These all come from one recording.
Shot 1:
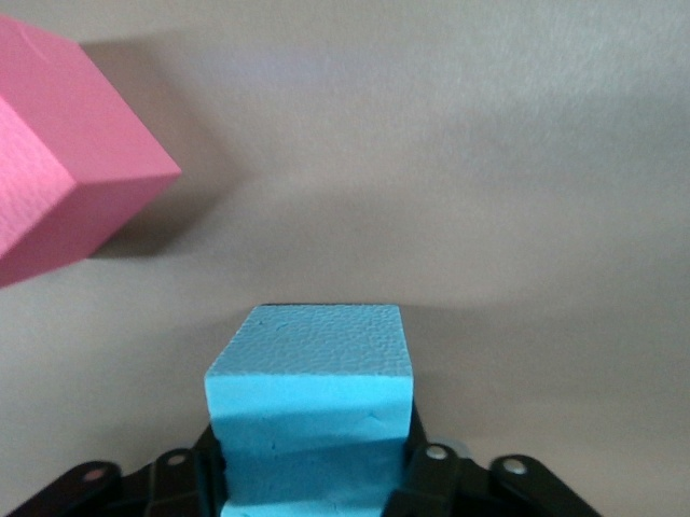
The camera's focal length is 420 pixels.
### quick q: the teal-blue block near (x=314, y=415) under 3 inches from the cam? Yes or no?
no

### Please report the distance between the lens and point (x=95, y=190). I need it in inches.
about 4.5 inches

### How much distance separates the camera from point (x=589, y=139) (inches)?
about 5.9 inches

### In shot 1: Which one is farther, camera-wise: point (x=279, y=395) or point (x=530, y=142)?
point (x=530, y=142)

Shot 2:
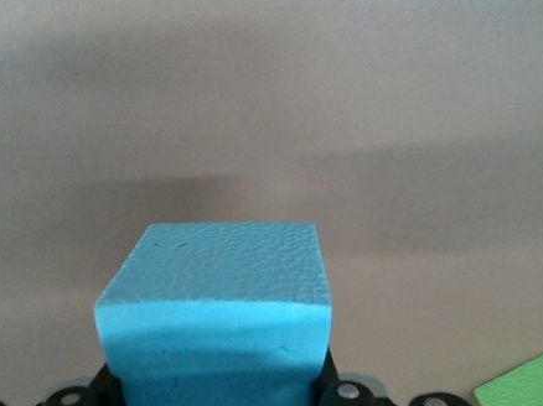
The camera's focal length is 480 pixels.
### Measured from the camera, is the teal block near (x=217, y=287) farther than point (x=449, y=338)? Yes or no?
no

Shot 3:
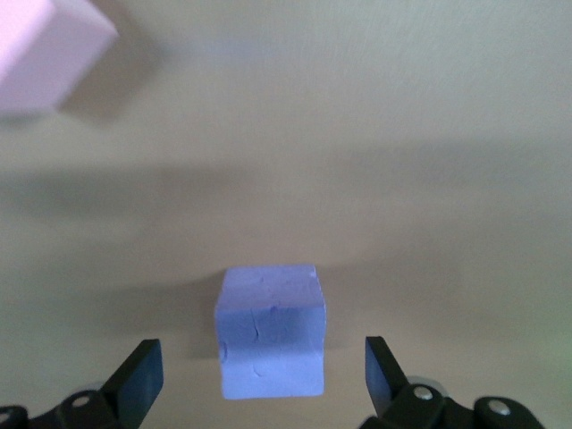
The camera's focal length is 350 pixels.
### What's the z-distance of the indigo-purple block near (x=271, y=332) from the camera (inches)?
about 6.9 inches

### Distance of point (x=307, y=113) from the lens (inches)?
about 8.1 inches

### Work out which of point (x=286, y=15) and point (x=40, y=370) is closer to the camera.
point (x=286, y=15)

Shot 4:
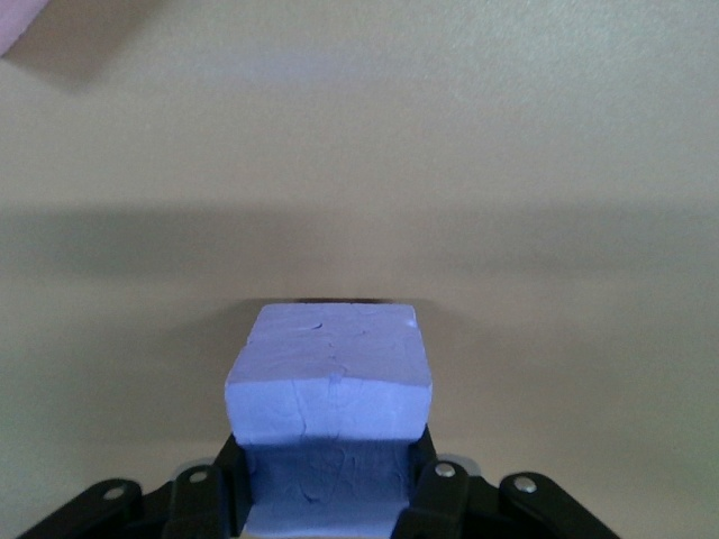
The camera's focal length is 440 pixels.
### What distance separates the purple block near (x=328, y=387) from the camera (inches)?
about 4.7 inches

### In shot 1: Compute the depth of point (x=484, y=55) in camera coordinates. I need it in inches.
about 5.7 inches

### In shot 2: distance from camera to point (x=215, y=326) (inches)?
about 4.6 inches

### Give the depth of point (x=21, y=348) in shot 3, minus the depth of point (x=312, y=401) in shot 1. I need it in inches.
5.1 inches

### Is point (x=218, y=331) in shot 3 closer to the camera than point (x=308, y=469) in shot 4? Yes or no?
no

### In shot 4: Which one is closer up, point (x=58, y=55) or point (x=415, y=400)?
point (x=415, y=400)

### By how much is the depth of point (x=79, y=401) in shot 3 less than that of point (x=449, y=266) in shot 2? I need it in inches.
7.4 inches

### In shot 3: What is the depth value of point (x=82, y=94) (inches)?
about 7.7 inches

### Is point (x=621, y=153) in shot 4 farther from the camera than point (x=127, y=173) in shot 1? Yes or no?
yes

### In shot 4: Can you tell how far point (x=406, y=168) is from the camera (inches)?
about 6.9 inches

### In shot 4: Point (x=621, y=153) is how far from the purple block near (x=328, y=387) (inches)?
about 6.0 inches

